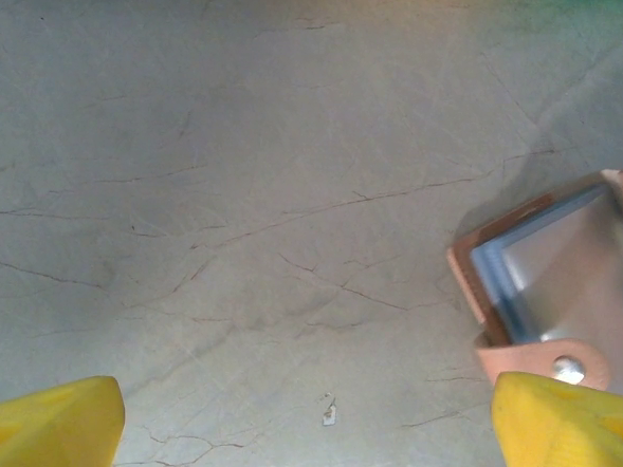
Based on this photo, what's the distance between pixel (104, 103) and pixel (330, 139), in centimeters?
9.5 cm
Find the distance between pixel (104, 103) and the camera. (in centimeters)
16.8 cm
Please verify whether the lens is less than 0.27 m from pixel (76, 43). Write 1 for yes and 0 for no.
1
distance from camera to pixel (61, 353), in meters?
0.156 m
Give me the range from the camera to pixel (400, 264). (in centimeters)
18.3 cm
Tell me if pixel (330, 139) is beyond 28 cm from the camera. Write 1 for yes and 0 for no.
0
